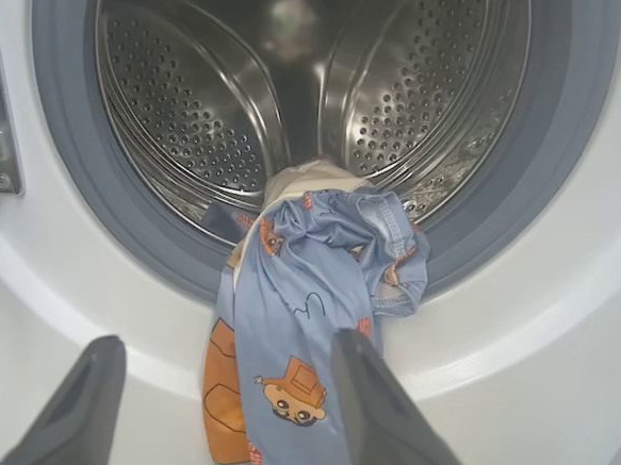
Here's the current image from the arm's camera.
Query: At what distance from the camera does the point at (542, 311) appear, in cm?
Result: 39.0 centimeters
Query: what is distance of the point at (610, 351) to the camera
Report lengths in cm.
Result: 39.7 centimeters
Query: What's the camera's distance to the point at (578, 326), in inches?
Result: 15.1 inches
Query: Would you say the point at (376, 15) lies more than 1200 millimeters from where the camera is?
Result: nope
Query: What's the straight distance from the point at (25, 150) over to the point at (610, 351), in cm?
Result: 43.1 centimeters
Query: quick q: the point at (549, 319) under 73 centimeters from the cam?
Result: yep
